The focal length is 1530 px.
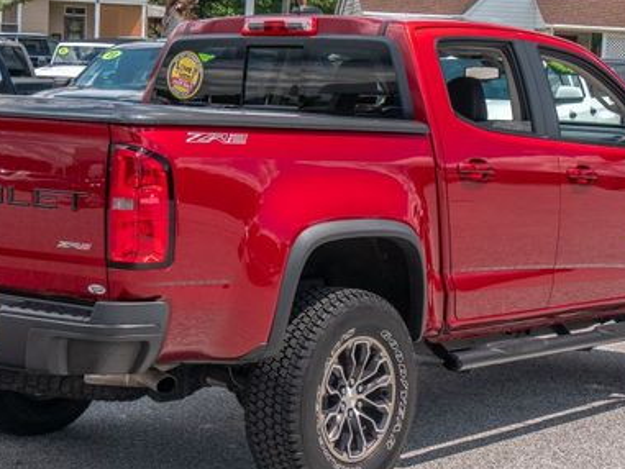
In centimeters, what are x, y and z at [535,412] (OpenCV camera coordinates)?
(115, 92, 793)

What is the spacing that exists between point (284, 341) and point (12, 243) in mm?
1101

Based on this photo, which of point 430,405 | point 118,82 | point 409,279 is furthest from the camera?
point 118,82

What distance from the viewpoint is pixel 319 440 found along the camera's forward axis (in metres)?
5.93

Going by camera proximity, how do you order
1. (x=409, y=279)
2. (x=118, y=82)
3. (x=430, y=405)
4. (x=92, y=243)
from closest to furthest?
(x=92, y=243) < (x=409, y=279) < (x=430, y=405) < (x=118, y=82)

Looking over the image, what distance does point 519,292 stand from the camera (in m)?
7.05

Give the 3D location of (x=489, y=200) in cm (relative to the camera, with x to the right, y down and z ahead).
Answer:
(78, -15, 677)

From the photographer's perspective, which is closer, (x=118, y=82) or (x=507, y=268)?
(x=507, y=268)

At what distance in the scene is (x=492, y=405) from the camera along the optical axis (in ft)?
26.4

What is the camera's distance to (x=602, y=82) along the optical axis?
7.93 m

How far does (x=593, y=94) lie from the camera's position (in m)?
7.97

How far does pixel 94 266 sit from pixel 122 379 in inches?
23.9

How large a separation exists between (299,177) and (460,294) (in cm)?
122

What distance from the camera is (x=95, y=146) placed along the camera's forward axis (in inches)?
209

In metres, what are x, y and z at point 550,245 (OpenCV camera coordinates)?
(1.11, 0.05, 7.18)

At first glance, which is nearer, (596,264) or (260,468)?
(260,468)

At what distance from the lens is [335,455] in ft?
19.7

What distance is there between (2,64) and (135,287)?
12.6 m

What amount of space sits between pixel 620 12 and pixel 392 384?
66.0 m

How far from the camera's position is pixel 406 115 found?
6.59 meters

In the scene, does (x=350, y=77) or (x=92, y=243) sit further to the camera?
(x=350, y=77)

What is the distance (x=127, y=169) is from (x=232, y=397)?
3097mm

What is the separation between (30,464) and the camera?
659 cm
